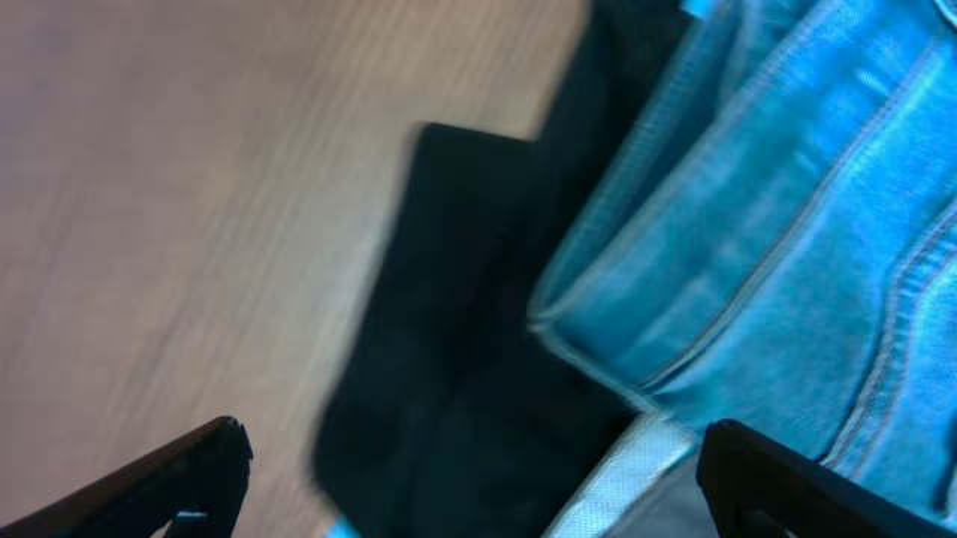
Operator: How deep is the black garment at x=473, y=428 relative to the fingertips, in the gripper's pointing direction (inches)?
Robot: 3.3
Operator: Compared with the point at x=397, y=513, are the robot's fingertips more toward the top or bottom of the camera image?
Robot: top
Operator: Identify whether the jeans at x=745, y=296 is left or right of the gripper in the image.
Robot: right
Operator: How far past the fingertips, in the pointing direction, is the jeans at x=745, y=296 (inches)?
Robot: 3.4
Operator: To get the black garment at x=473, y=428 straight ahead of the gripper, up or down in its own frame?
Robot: down
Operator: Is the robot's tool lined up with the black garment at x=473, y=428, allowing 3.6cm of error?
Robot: nope
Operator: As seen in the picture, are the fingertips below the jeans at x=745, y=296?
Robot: yep
